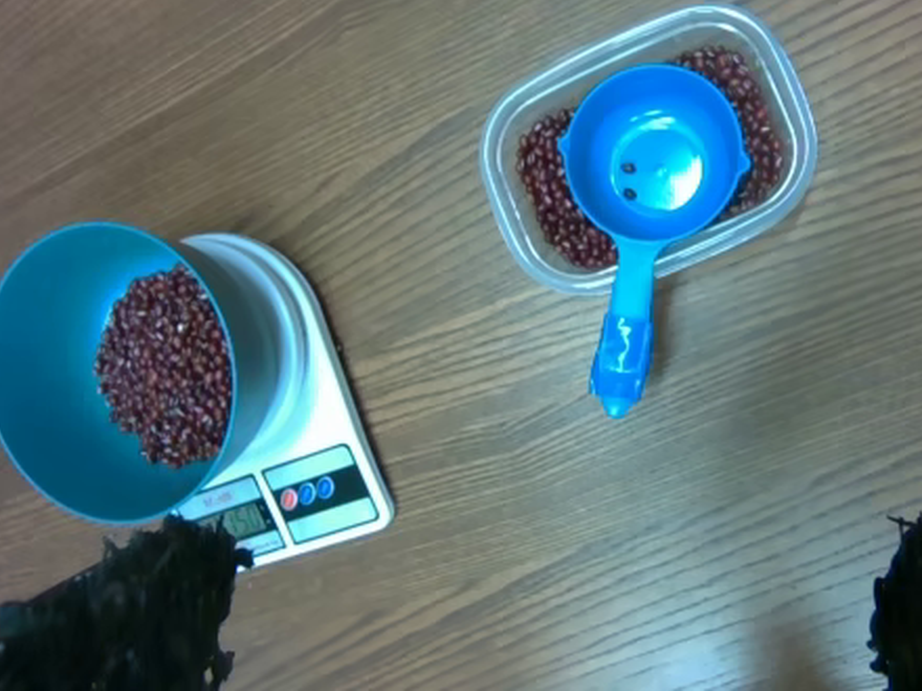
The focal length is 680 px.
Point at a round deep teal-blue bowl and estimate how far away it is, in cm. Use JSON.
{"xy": [74, 453], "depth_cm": 40.8}
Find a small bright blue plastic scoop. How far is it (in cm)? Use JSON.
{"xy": [650, 143], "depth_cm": 37.1}
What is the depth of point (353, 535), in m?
0.44
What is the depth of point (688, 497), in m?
0.41
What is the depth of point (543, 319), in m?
0.42
